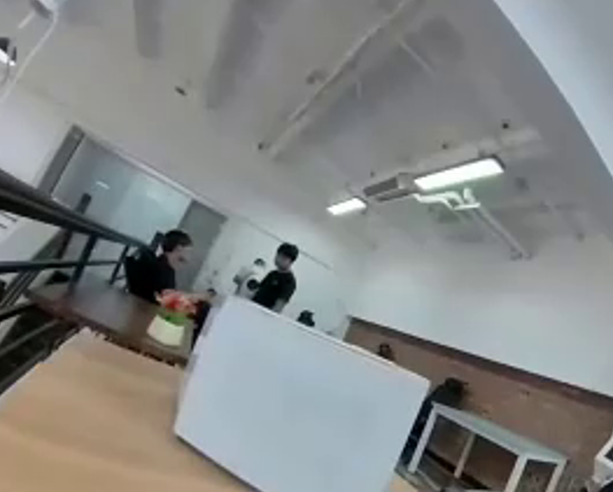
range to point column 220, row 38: 177 in
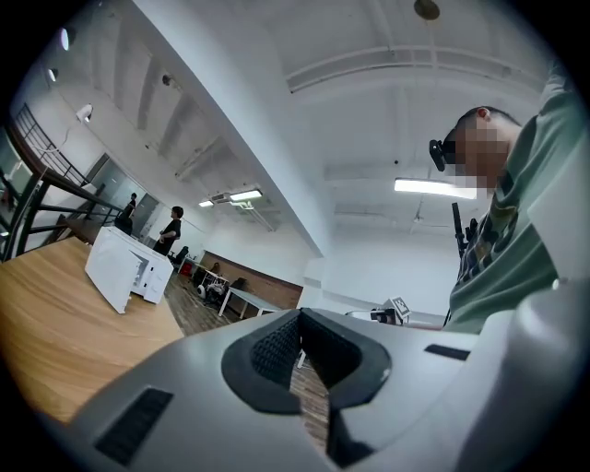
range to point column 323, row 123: 68 in
